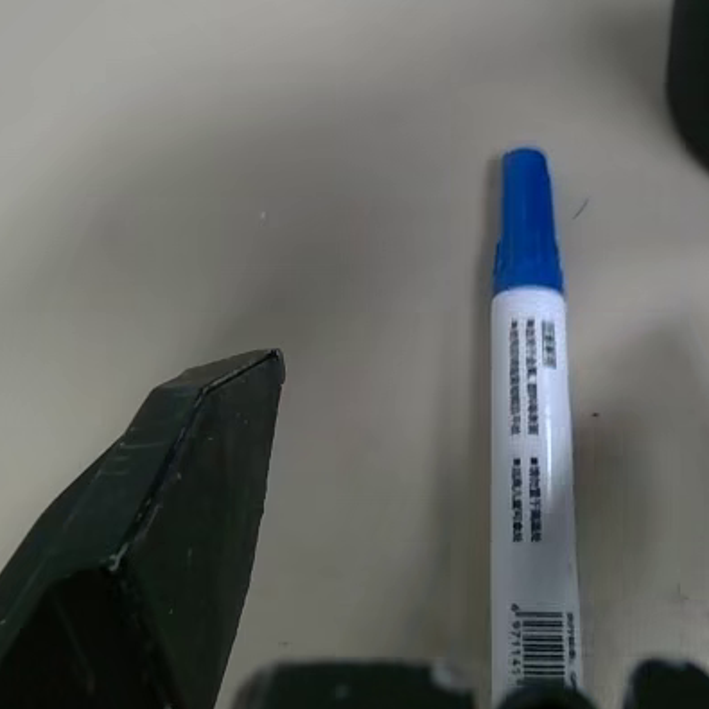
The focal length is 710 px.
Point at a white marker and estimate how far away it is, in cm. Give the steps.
Pixel: (526, 447)
Edge pixels: (490, 428), (571, 428)
Apparent size = 571 - 490 = 81 px
True size ≈ 1.2 cm
Depth = focal length · true size / apparent size = 710 · 1.2 / 81 = 10.5 cm
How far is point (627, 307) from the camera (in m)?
0.127
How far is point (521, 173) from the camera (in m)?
0.131
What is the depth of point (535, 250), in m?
0.120
